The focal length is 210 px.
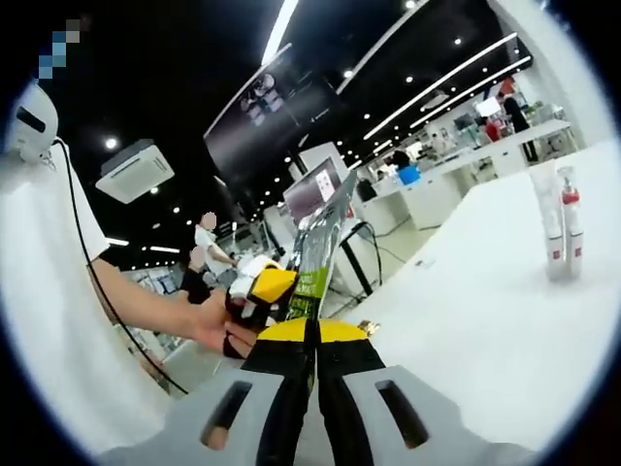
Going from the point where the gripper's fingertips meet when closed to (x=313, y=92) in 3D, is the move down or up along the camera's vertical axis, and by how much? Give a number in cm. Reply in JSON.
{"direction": "up", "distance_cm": 48.9}

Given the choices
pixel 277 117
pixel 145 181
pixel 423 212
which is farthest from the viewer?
pixel 423 212

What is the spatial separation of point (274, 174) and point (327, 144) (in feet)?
5.530

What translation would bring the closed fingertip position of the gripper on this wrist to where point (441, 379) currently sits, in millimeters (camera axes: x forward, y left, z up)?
(51, -164, -147)

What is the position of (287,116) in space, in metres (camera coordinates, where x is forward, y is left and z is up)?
(0.617, 0.083, 0.382)

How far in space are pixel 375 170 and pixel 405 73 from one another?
2854 mm

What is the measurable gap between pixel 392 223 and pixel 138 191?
436.3 cm

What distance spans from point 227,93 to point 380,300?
107.84 inches

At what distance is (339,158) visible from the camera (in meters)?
5.010

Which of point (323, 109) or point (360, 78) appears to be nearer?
point (323, 109)

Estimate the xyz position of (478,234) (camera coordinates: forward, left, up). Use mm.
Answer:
(459, -491, -16)

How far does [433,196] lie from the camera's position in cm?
249.7

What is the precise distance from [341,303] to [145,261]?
18.553 feet

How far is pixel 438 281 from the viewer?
409 millimetres

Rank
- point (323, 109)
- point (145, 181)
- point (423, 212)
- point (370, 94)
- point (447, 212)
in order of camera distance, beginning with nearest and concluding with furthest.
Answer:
point (323, 109) → point (145, 181) → point (447, 212) → point (423, 212) → point (370, 94)

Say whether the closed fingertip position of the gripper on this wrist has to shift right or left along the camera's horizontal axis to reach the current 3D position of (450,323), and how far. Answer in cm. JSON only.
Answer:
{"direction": "right", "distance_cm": 22.7}

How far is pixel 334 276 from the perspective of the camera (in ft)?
7.109

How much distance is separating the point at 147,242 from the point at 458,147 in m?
8.637

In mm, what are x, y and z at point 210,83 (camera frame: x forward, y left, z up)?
(1702, 1174, 1668)

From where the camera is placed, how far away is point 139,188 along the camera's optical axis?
2.021m

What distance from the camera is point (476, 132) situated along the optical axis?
328.2 cm

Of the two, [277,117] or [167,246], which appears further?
[167,246]

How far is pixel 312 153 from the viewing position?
4.757 metres

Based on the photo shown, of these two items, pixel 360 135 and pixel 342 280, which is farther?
pixel 360 135

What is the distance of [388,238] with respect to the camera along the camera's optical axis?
3.489m

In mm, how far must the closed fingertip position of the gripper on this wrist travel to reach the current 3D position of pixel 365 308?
406

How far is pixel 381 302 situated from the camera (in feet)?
1.542
